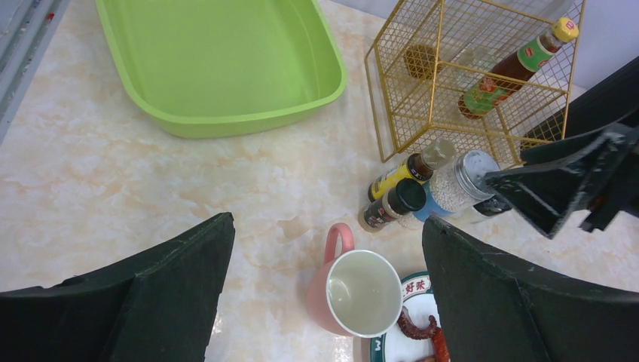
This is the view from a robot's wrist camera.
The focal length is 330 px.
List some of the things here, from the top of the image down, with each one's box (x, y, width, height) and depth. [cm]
- green plastic tray: [96, 0, 251, 138], 46.1 cm
- gold wire rack: [365, 0, 214, 168], 57.0 cm
- sauce bottle yellow cap: [552, 17, 27, 26], 41.5 cm
- yellow label bottle: [368, 139, 88, 63], 38.6 cm
- spice jar black lid: [388, 179, 39, 36], 37.4 cm
- pink mug: [307, 223, 95, 115], 38.4 cm
- white plate green rim: [370, 272, 69, 90], 43.8 cm

